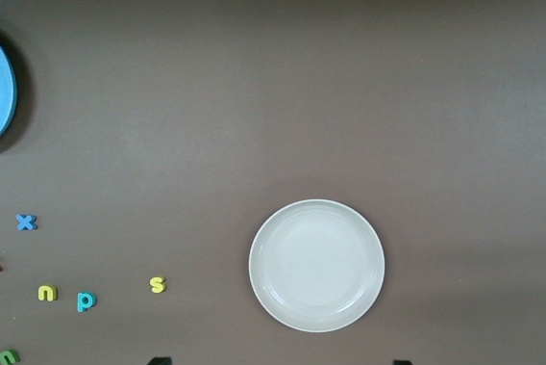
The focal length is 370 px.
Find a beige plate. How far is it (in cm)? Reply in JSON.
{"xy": [317, 266], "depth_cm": 56.1}
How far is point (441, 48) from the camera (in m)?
0.517
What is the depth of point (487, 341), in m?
0.565
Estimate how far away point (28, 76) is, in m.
0.548
